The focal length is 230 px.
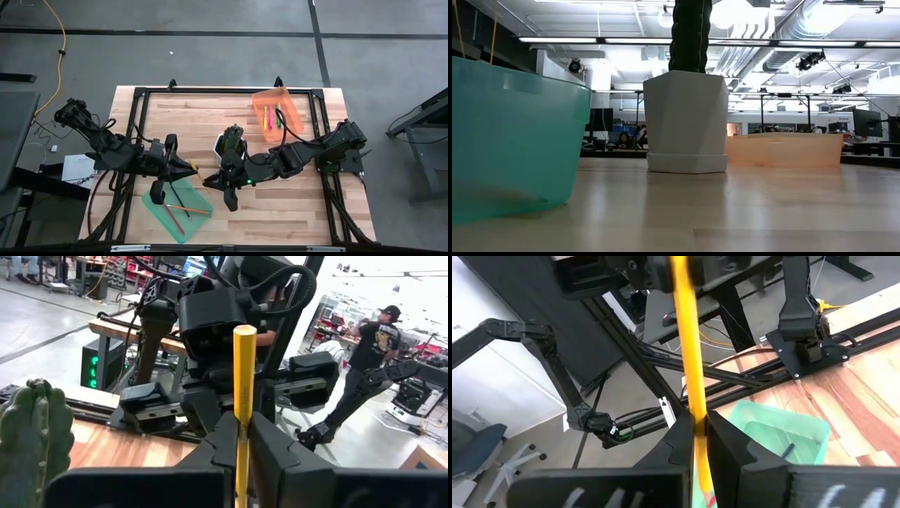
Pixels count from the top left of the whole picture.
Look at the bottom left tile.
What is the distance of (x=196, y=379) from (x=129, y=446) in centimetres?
53.7

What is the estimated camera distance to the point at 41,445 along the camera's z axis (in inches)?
8.08

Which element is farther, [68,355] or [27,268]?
[27,268]

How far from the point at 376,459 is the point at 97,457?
3.206m

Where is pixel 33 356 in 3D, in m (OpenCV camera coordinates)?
(-2.149, -0.315, 2.505)

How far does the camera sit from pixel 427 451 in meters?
2.484

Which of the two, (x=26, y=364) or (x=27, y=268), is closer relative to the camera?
(x=26, y=364)

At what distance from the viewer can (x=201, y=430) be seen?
0.662ft

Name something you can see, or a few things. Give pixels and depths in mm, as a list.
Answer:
- yellow-orange pencil [243,403]: 94 mm

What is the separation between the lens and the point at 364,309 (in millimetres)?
4583

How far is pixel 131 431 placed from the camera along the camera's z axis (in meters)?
0.704

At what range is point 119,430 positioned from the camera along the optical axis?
2.277 feet

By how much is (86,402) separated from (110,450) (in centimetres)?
22.1

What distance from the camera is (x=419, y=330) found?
4235 millimetres

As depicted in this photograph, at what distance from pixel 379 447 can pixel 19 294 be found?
6532 mm

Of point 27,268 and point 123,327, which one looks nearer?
point 123,327

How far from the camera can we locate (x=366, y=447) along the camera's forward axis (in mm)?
2982

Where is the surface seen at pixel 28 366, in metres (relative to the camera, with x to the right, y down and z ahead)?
(-2.014, -0.181, 2.289)
